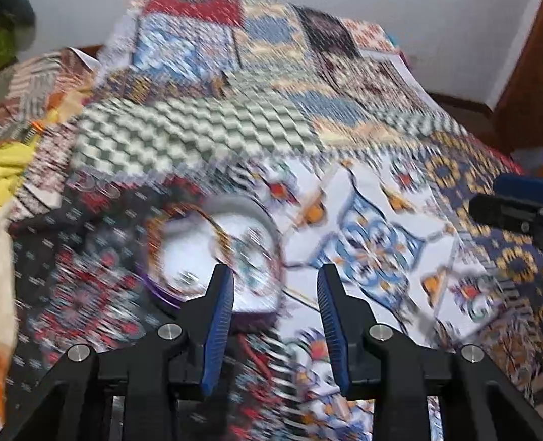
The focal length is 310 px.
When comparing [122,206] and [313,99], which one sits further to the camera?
[313,99]

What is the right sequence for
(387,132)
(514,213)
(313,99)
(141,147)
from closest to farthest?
1. (514,213)
2. (141,147)
3. (387,132)
4. (313,99)

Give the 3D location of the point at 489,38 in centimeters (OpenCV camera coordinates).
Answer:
(146.1, -118.1, 140.9)

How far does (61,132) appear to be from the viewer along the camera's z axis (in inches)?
11.92

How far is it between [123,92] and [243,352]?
0.421m

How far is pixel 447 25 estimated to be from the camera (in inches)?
53.45

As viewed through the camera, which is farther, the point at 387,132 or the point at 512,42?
the point at 512,42

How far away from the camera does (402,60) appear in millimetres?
693

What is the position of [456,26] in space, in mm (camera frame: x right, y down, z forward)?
(1125, -1153, 1357)

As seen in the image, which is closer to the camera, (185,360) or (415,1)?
(185,360)

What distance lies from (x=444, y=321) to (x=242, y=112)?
0.929ft

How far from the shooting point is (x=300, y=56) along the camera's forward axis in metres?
0.599

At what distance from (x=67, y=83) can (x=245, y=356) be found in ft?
2.991

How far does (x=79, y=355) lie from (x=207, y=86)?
0.493 m

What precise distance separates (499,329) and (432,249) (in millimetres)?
101

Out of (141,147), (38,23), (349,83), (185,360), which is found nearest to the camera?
(185,360)

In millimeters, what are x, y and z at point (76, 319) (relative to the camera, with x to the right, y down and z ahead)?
(-132, 70, 173)

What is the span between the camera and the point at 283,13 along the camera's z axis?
0.651 m

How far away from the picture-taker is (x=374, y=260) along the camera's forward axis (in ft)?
0.839

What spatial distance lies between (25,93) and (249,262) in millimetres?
918

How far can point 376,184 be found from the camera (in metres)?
0.283

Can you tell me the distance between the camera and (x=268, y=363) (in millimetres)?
188

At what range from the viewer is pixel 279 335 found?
0.204 m
